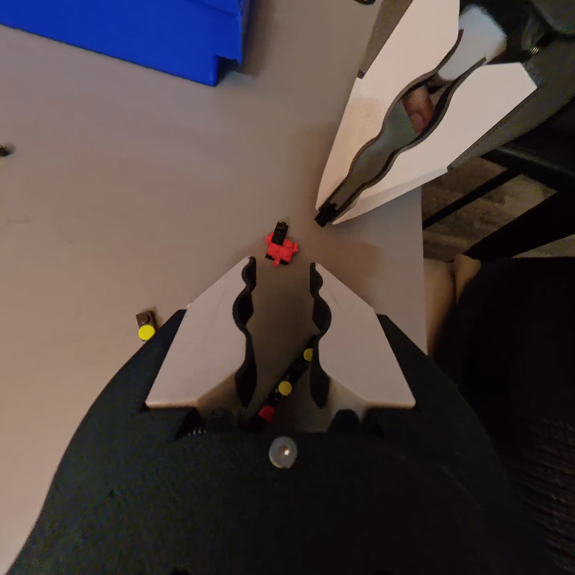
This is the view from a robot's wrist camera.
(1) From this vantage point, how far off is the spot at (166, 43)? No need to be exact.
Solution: Estimated at 16 cm.
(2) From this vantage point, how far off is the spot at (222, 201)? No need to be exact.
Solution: Estimated at 17 cm.
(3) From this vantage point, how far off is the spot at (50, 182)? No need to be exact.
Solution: Estimated at 14 cm.
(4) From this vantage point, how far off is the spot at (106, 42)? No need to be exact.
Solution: Estimated at 16 cm.
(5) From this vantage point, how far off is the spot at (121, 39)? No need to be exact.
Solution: Estimated at 16 cm.
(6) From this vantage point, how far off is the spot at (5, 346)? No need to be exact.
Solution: Estimated at 12 cm.
